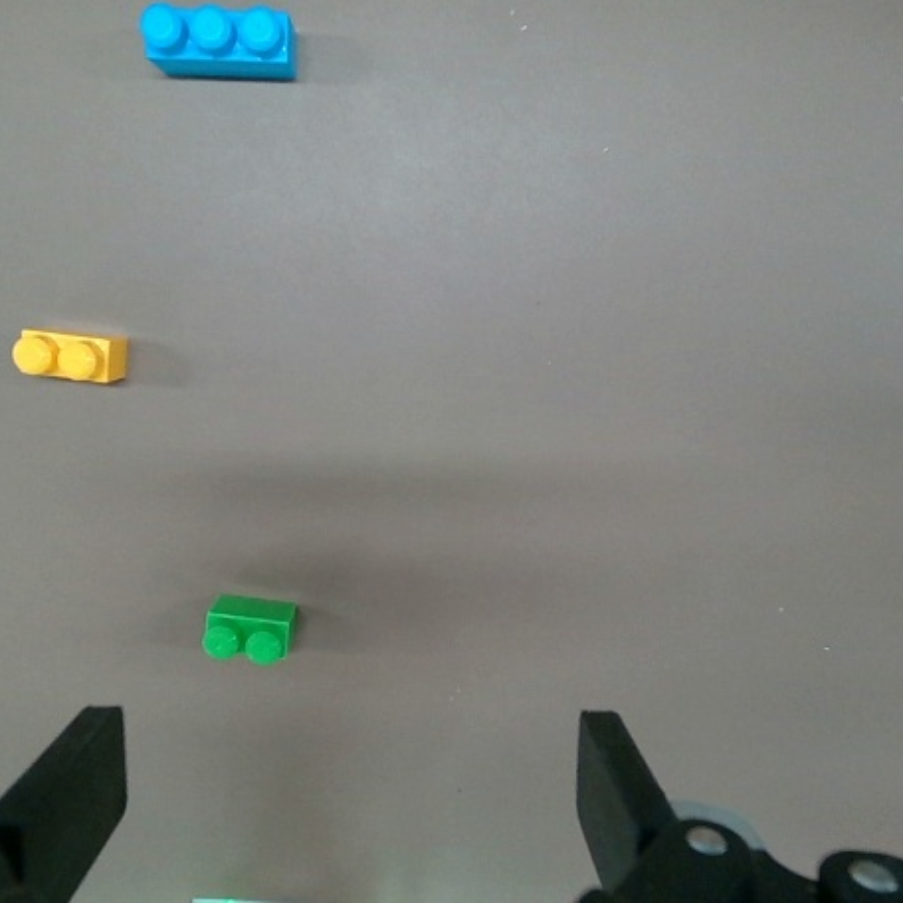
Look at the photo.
Question: Turn the picture a quarter turn counterclockwise: would the yellow block at (70, 355) be above or below the green two-stud brick at (250, 628)?
Answer: Below

Question: Looking from the camera, on which side of the green two-stud brick at (250, 628) would you fail to find the yellow block at (70, 355), right or left?
Answer: Right

Question: If this image loads line by line from the top down, which of the green two-stud brick at (250, 628) or the yellow block at (70, 355) appears on screen first?
Answer: The yellow block

Question: Which is nearer to bumping into the bottom border of the picture: the green two-stud brick at (250, 628) or the yellow block at (70, 355)?
Answer: The green two-stud brick

